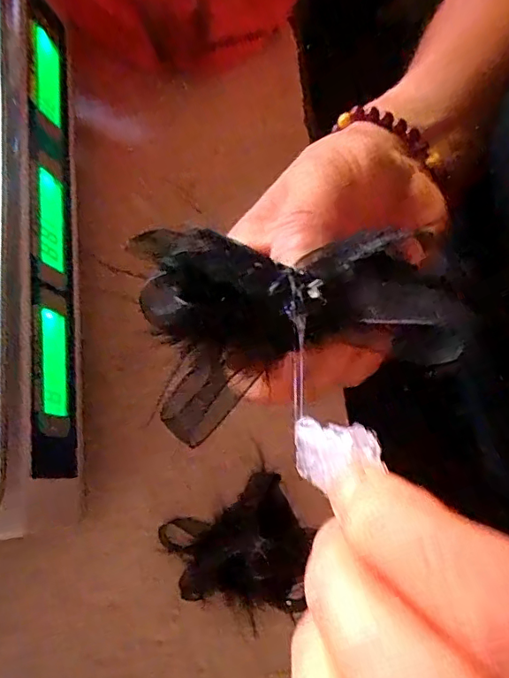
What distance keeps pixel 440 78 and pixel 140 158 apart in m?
0.206

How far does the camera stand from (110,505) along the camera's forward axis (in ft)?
1.011

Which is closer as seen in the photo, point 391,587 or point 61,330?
point 391,587

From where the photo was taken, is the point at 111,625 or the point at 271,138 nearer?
the point at 111,625

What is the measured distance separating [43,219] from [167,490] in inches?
6.71

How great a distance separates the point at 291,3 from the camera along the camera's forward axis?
0.402 meters

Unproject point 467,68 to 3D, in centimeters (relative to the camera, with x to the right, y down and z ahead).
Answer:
(9.4, -12.0, 25.5)

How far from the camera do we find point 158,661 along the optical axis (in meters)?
0.289

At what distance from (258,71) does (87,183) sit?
0.486 ft

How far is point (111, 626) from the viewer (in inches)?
11.43

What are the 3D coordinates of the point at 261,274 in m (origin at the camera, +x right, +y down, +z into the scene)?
(0.001, -0.016, 0.141)

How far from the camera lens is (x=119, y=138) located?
1.230 feet

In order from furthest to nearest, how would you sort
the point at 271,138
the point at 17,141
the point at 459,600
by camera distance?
the point at 271,138
the point at 17,141
the point at 459,600

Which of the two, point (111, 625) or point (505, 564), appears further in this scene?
point (111, 625)

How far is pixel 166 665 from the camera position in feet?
0.948

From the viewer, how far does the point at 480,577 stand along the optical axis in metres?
0.078

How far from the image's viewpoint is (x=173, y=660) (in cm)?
29.1

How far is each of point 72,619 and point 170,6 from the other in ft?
1.276

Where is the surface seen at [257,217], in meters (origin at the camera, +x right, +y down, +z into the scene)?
(0.000, -0.043, 0.196)

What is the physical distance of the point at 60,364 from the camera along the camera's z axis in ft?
0.929

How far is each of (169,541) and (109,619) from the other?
0.185 ft

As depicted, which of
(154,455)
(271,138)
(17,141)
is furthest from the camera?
(271,138)
